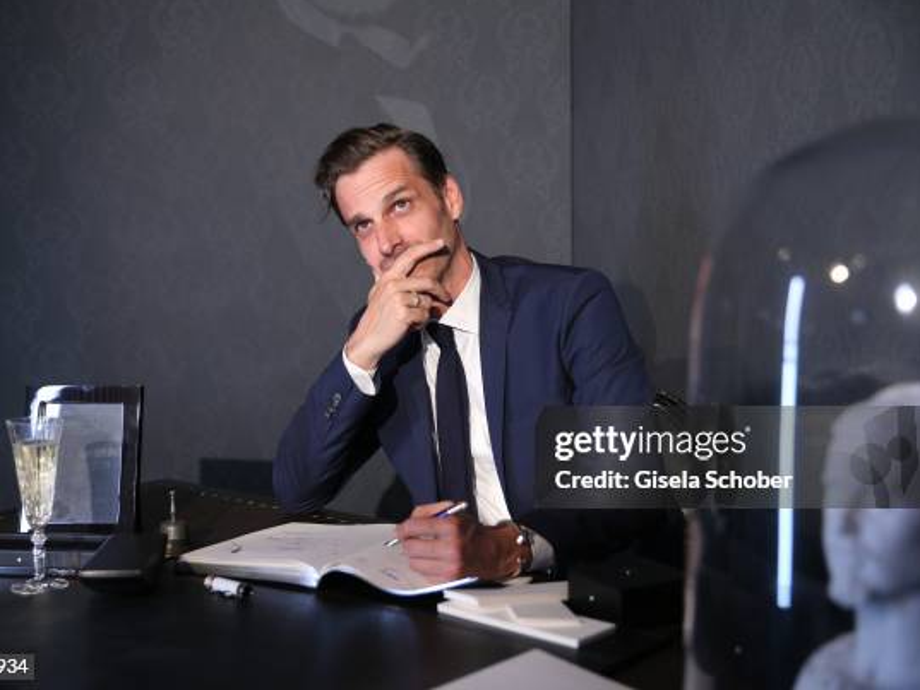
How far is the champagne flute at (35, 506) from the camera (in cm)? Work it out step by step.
Opposite edges: (32, 418), (39, 594)
Real span ≈ 23.3 cm
Apparent span = sqrt((39 - 32)^2 + (594 - 418)^2) = 176 px
Focal length ≈ 850 px
Depth = focal length * real span / apparent span = 850 * 23.3 / 176 = 112.5 cm
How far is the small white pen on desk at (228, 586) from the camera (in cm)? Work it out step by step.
Opposite edges: (203, 582), (248, 592)
Real span ≈ 5.6 cm
Apparent span = sqrt((248 - 203)^2 + (592 - 582)^2) = 46 px
Depth = focal length * real span / apparent span = 850 * 5.6 / 46 = 103.5 cm
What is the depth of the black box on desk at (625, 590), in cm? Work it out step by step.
Opposite edges: (568, 590), (682, 590)
Real span ≈ 11.8 cm
Apparent span = 682 - 568 = 114 px
Depth = focal length * real span / apparent span = 850 * 11.8 / 114 = 88.0 cm
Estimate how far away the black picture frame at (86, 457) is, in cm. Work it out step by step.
Opposite edges: (86, 385), (86, 527)
Real span ≈ 22.0 cm
Apparent span = 527 - 385 = 142 px
Depth = focal length * real span / apparent span = 850 * 22.0 / 142 = 131.7 cm
